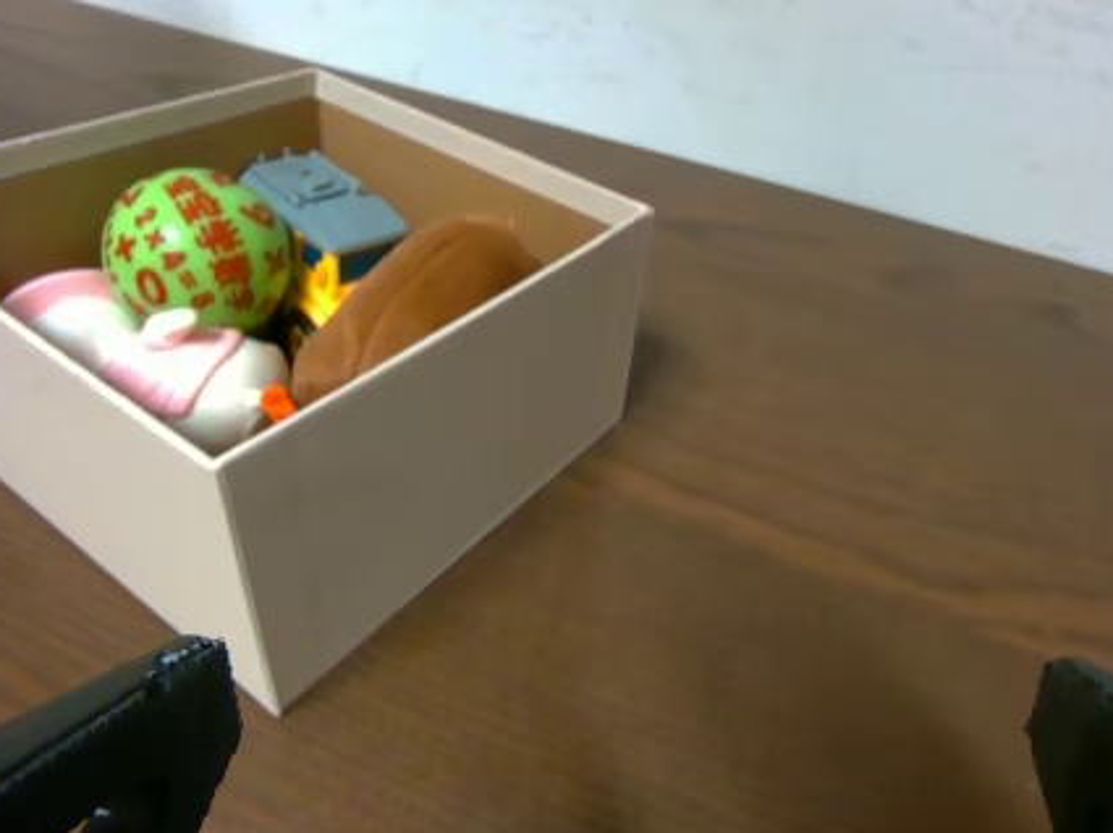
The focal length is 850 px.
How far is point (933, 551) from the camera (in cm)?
33.8
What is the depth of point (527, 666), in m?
0.273
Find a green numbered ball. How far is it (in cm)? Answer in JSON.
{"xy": [195, 234], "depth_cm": 29.7}
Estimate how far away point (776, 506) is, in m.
0.346
